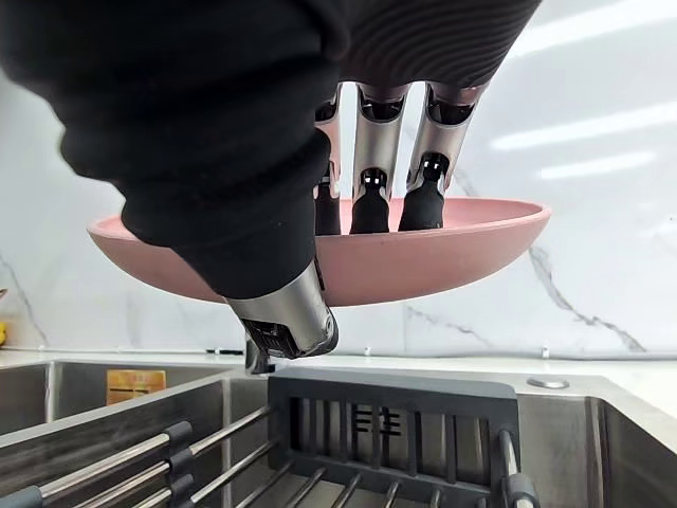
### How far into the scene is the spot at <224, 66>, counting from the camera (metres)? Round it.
0.04 metres

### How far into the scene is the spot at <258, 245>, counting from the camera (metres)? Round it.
0.07 metres

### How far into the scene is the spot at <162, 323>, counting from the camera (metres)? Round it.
0.61 metres

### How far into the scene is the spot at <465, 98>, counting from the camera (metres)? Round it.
0.10 metres

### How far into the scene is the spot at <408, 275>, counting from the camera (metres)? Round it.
0.11 metres

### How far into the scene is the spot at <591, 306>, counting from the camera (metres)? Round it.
0.35 metres

